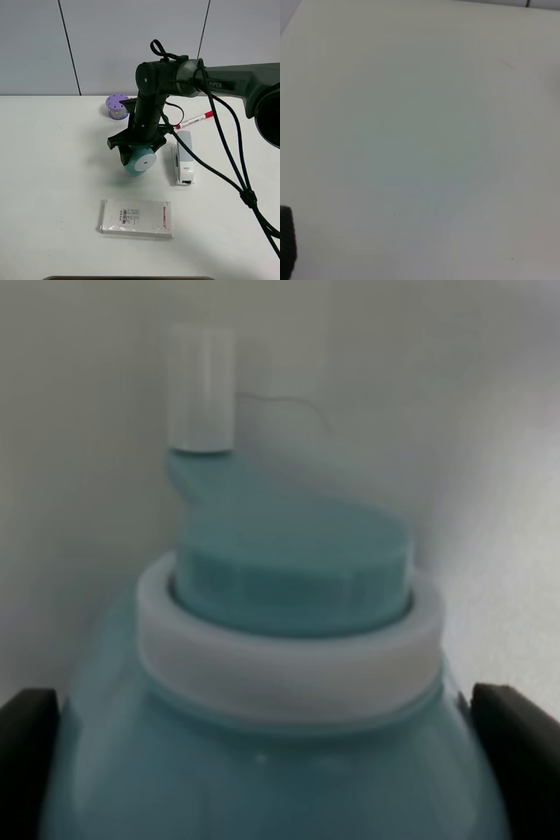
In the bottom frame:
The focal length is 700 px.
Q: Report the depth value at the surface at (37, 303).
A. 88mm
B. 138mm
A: B.
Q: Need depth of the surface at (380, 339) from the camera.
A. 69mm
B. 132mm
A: B.
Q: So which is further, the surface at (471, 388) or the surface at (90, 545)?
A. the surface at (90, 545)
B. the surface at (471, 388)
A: A.
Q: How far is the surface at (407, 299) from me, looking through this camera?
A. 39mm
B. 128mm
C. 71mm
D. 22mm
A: B.
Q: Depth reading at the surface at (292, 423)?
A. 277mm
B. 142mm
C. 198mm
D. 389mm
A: B.
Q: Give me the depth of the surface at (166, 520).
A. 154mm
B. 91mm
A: A.
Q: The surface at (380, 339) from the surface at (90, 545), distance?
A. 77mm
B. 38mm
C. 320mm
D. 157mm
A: A.
